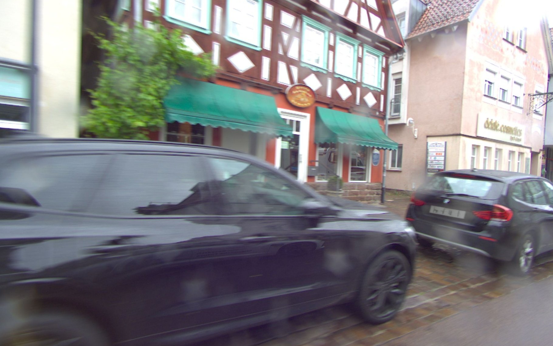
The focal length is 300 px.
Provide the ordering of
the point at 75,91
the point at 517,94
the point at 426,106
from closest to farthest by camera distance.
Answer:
the point at 75,91
the point at 426,106
the point at 517,94

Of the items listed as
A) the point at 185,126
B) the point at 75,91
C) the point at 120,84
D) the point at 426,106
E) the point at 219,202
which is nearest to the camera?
the point at 219,202

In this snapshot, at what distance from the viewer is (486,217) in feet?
14.5

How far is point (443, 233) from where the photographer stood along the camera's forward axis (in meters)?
4.82

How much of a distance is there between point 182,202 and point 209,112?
4.70 metres

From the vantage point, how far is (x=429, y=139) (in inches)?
541

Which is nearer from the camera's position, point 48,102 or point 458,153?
point 48,102

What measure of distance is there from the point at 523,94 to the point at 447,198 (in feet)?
53.2

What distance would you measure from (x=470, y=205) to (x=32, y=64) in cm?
631

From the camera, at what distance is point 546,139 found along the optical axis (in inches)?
708

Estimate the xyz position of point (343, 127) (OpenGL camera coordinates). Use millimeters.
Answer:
(2187, 1413, -9712)

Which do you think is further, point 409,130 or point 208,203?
point 409,130

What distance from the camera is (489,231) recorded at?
434cm

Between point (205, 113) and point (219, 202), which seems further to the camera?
point (205, 113)

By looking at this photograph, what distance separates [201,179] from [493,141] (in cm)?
1683

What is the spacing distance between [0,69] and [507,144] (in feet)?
64.9

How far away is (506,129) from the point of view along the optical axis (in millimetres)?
15113

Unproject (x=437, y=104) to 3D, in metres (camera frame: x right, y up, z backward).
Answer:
(7.35, 3.02, -13.53)

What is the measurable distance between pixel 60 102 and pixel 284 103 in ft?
17.9

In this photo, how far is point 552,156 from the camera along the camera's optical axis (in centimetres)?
2048

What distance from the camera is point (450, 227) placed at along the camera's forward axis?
4790mm

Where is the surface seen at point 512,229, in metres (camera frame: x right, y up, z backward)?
(3.42, -0.79, -4.30)

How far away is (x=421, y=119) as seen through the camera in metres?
14.1
